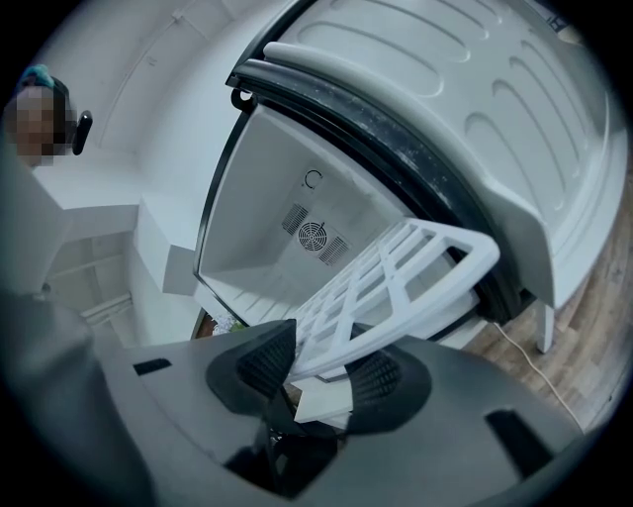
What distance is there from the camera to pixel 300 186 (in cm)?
36.8

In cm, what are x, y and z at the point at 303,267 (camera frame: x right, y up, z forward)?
(-4.3, -5.3, 45.9)

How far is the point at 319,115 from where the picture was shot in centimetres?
9.8

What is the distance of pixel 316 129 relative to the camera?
0.434 feet

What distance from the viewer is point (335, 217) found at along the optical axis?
1.228 ft

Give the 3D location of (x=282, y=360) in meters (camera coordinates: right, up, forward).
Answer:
(-0.022, -0.072, 0.083)

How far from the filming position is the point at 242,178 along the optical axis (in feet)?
0.736

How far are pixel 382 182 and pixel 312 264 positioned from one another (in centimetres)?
33.8

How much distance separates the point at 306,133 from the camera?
14.2cm

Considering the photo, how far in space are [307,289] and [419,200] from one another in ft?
1.434

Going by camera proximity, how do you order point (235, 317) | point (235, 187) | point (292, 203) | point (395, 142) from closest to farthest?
point (395, 142)
point (235, 187)
point (235, 317)
point (292, 203)

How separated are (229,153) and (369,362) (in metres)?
0.275

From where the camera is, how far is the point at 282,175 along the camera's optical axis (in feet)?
1.010

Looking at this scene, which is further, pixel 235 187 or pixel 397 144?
pixel 235 187

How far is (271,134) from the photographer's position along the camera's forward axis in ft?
0.623

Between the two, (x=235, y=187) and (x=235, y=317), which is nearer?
(x=235, y=187)

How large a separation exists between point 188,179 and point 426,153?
0.990 m
